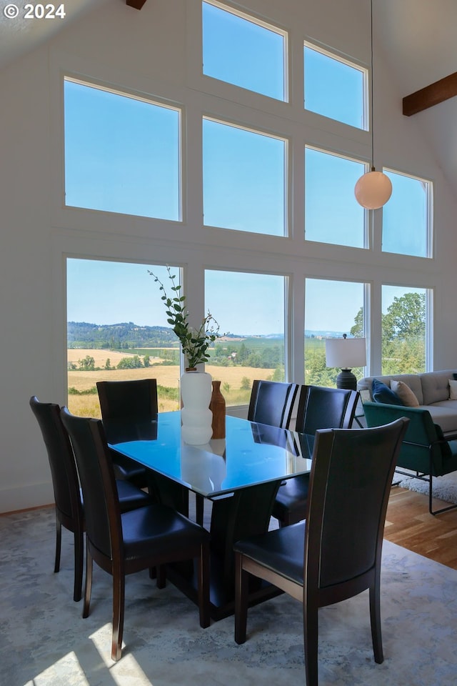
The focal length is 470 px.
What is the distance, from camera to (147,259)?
432 centimetres

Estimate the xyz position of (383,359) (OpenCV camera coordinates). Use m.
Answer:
(2.10, 0.23, 6.40)

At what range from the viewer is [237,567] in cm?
196

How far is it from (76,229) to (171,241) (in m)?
0.88

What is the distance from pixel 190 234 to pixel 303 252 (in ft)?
4.92

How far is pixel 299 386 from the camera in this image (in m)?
3.24

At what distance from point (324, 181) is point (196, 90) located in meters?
1.92

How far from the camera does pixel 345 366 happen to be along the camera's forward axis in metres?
4.76

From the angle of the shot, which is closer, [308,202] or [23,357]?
[23,357]

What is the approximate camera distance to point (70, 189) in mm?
4004

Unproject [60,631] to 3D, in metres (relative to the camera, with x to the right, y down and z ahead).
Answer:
(-0.74, 1.27, 2.09)

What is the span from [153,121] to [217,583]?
395cm

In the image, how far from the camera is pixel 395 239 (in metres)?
6.59

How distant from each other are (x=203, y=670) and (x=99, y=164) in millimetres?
3823

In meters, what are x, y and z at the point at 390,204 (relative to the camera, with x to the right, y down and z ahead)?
(2.25, -1.92, 6.60)

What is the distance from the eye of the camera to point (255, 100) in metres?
5.02

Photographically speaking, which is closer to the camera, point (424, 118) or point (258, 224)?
point (258, 224)

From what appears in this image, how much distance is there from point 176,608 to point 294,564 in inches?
33.9

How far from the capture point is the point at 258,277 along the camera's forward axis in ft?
16.9

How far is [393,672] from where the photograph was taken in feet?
5.99

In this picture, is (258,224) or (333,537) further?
(258,224)

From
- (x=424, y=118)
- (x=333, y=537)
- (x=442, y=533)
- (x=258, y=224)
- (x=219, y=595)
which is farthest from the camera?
(x=424, y=118)

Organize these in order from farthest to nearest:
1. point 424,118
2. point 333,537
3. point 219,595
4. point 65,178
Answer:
point 424,118 > point 65,178 > point 219,595 > point 333,537
